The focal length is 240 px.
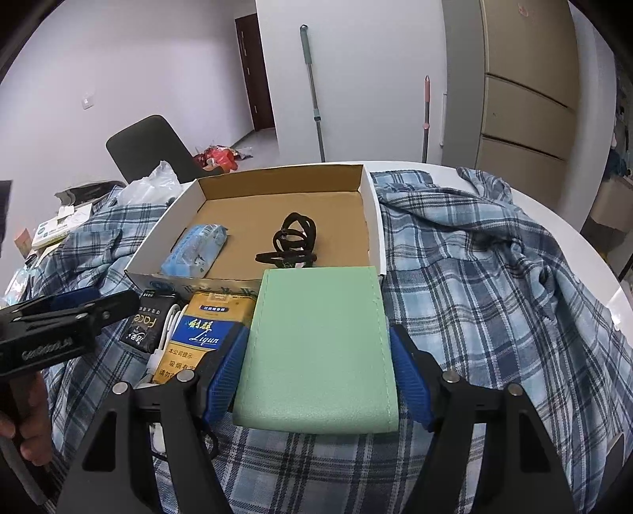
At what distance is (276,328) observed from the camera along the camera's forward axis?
0.12 metres

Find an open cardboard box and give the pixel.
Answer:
[372, 213]

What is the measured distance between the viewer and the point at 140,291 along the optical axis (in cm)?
22.6

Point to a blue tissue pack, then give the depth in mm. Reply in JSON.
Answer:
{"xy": [196, 251], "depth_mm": 220}

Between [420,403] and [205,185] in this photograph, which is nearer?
[420,403]

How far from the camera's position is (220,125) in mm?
2659

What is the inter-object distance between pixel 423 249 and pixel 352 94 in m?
1.17

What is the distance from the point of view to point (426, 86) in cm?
70.3

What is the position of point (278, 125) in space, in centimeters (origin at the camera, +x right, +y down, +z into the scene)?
(-20.8, -77.7, 120.1)

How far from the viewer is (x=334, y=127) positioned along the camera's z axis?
116.9cm

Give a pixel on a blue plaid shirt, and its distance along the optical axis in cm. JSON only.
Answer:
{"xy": [474, 284], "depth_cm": 19.1}

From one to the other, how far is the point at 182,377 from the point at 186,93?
9.637 ft

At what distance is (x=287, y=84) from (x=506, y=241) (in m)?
1.29

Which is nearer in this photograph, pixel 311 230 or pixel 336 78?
pixel 311 230

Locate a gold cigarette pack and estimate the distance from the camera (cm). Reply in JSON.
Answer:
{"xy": [205, 331], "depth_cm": 15.5}

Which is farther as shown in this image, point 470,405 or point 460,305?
point 460,305

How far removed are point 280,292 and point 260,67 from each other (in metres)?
4.14

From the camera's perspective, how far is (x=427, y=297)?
0.618 ft

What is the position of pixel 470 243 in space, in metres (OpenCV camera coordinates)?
(0.165, -0.022, 0.219)

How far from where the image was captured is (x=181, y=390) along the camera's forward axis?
64 millimetres

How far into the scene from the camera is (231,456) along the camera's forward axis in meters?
0.11
